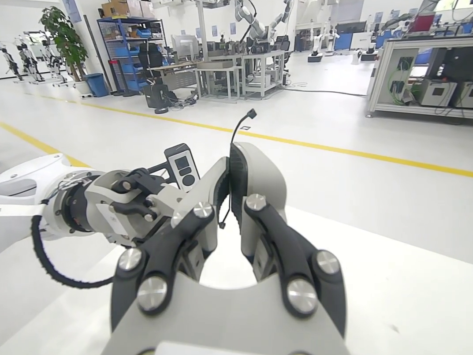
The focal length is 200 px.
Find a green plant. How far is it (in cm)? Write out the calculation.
Pixel: (54, 20)
Opposite edges: (57, 48), (78, 35)
Size in the image = sqrt((78 - 57)^2 + (48 - 35)^2) = 25 px
Real size: about 51.5 cm
Depth = focal length * real size / size in the image = 200 * 51.5 / 25 = 412.0 cm
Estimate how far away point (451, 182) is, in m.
1.501
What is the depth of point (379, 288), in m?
0.348
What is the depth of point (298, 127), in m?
2.608
